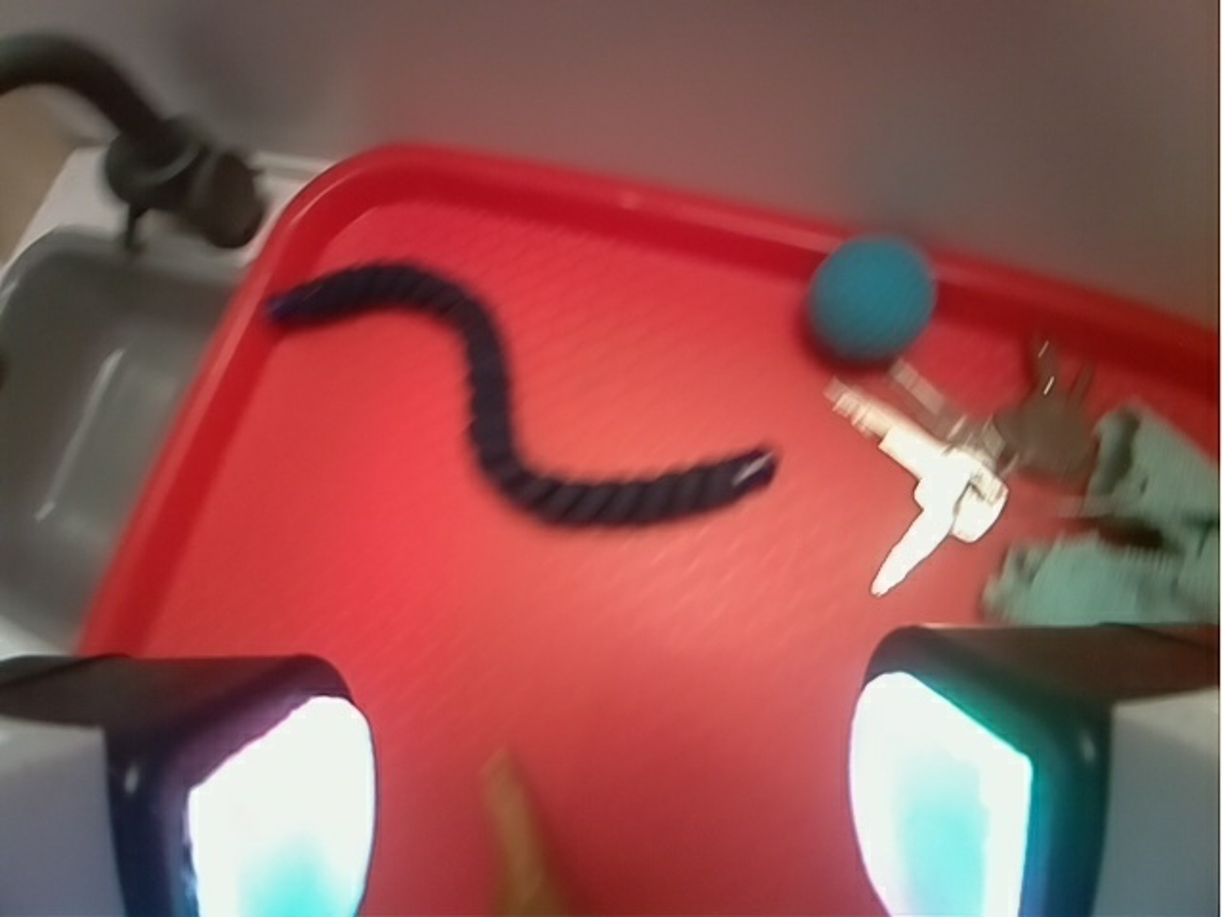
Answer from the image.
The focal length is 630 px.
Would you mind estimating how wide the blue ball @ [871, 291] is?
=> Around 40 millimeters across.
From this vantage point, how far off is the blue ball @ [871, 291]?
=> Approximately 198 millimeters.
